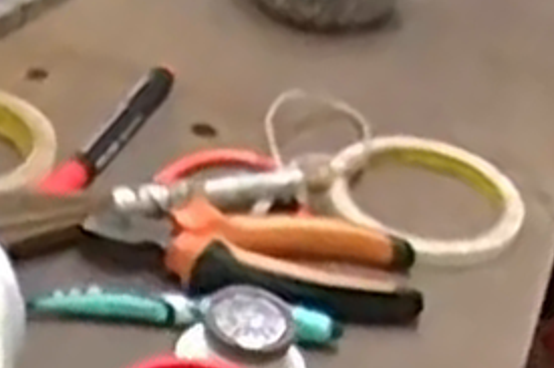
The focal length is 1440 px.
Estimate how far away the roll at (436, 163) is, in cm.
73.6
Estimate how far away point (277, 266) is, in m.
0.655
